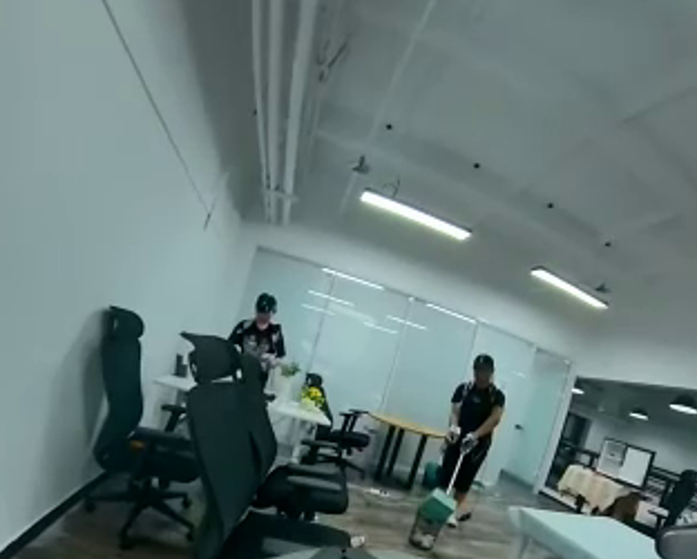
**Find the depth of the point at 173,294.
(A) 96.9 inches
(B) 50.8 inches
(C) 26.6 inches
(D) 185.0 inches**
(A)

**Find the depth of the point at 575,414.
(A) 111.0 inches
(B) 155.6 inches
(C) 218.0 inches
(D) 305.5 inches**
(C)

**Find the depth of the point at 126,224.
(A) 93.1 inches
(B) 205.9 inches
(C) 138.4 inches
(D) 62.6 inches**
(D)

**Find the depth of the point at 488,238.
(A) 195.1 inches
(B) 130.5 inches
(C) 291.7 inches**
(A)

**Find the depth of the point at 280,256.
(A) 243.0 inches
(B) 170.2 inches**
(B)

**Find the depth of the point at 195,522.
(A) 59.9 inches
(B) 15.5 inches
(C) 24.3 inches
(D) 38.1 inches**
(A)

